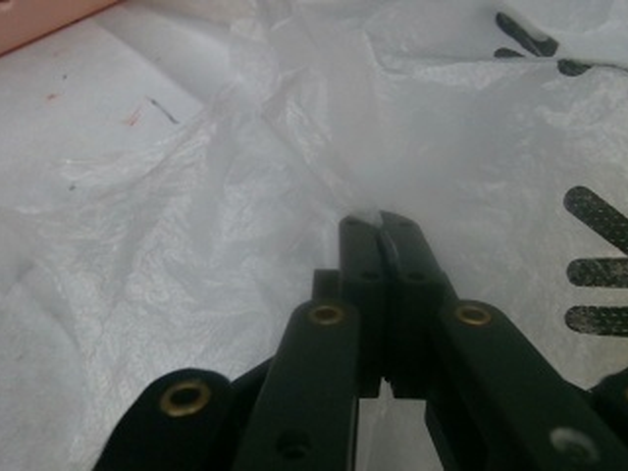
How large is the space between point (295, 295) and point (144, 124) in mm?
110

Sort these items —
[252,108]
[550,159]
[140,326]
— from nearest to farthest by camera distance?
[140,326], [550,159], [252,108]

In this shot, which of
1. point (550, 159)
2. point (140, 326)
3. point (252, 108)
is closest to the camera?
point (140, 326)

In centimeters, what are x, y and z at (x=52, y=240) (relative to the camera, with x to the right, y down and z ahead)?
(-8.4, 0.2, 14.2)

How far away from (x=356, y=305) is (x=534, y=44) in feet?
0.51

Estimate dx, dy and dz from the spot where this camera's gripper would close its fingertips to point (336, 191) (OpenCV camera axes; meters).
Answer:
(-0.009, -0.020, 0.016)

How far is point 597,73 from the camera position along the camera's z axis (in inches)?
6.05

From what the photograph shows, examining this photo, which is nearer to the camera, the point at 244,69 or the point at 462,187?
the point at 462,187

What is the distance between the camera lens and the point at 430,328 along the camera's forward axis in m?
0.07

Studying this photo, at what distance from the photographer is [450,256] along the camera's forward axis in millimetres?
103

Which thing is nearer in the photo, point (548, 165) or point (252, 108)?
point (548, 165)

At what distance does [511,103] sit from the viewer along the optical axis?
0.15m

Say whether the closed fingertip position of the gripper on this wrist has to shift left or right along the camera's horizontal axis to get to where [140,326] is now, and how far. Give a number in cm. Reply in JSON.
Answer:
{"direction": "left", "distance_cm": 5.6}

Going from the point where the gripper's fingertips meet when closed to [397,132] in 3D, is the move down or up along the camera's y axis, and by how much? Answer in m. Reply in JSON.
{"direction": "up", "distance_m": 0.042}

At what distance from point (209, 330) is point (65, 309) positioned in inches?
2.14

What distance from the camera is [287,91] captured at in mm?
163

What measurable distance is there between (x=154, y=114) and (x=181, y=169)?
4.1cm

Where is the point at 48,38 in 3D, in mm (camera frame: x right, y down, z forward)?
(-130, -97, 216)

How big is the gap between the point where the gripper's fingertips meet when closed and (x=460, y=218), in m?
0.03

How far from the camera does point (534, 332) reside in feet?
0.29

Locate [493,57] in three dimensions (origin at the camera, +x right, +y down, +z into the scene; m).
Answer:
(0.072, -0.071, 0.166)

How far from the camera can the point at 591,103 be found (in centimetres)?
14.4

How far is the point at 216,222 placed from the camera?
0.418 ft

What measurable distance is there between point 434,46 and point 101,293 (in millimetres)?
155

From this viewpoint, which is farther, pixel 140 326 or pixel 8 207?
pixel 8 207

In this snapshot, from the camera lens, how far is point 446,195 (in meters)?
0.12

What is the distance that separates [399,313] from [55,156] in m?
0.15
